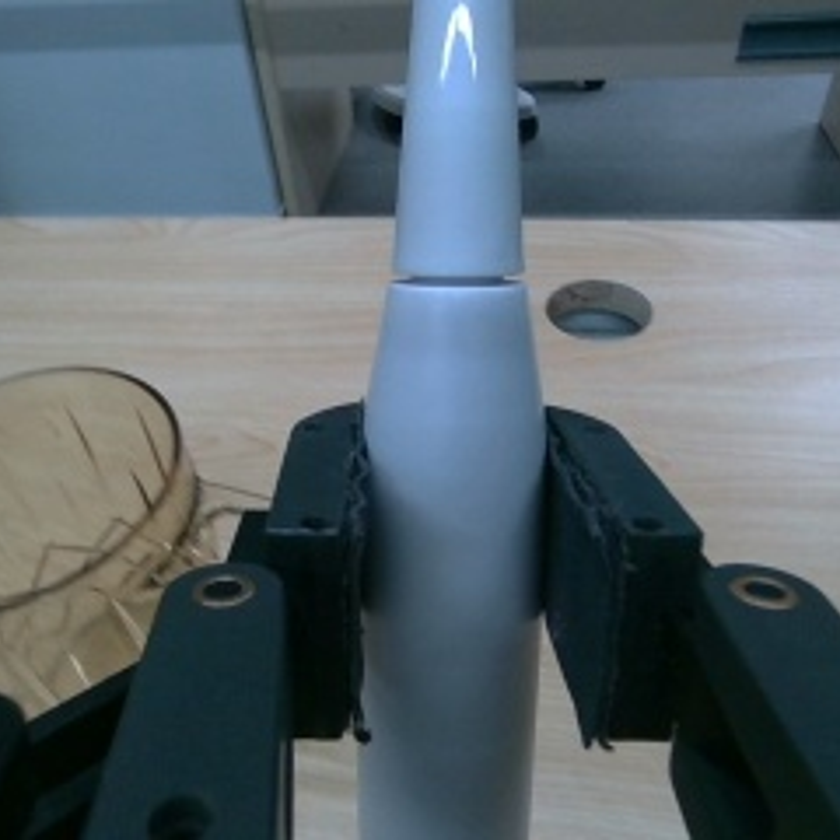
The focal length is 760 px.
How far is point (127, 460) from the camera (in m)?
0.216
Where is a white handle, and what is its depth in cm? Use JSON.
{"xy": [449, 526], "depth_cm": 8.8}
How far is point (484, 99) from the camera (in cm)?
8.4
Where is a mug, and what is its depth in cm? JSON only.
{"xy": [19, 509], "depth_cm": 21.5}
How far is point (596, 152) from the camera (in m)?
1.711
